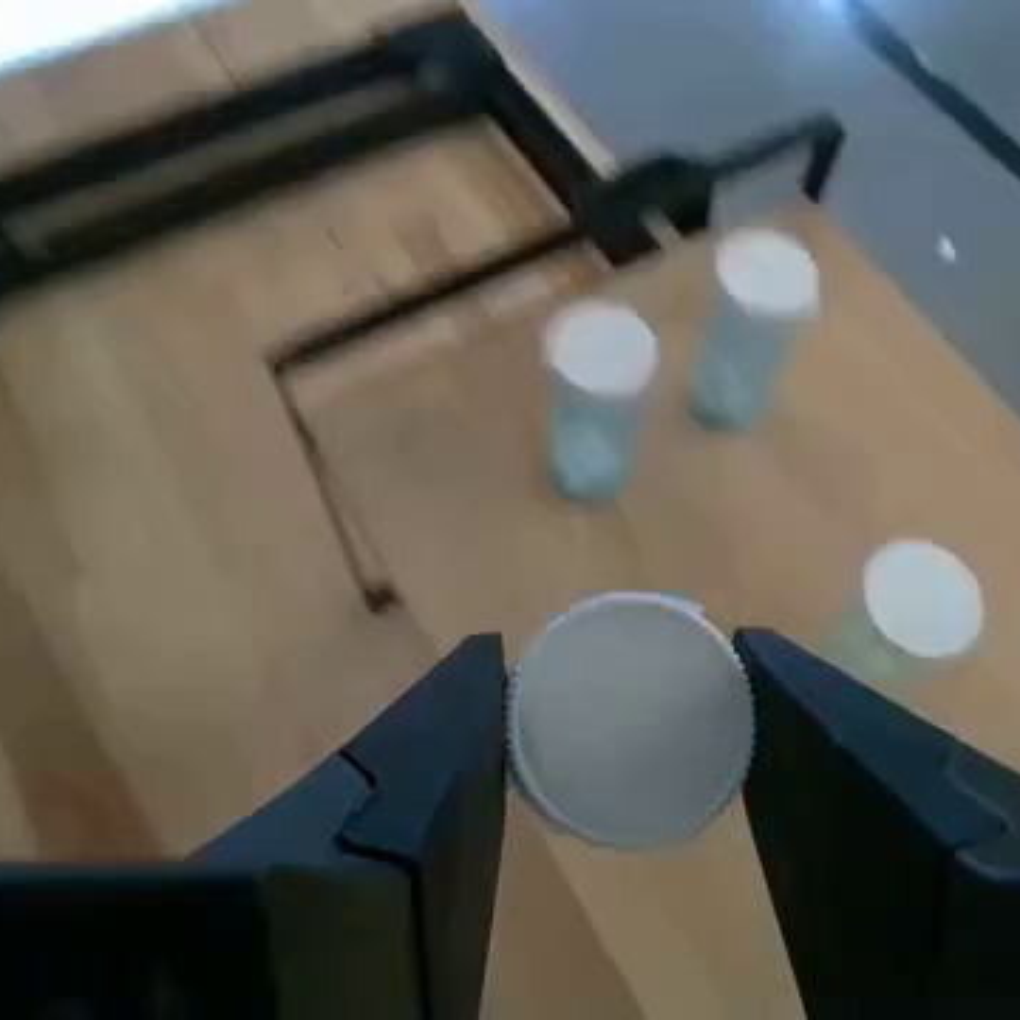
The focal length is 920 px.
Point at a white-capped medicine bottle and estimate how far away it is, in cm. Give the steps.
Pixel: (630, 721)
Edges: (630, 593), (630, 848)
Span in pixels = 848 - 593 = 255 px
True span ~ 2.6 cm
Depth = focal length * true span / span in pixels = 920 * 2.6 / 255 = 9.4 cm
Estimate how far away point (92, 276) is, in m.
0.48
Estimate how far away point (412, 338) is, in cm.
29.6
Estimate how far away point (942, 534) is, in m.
0.27
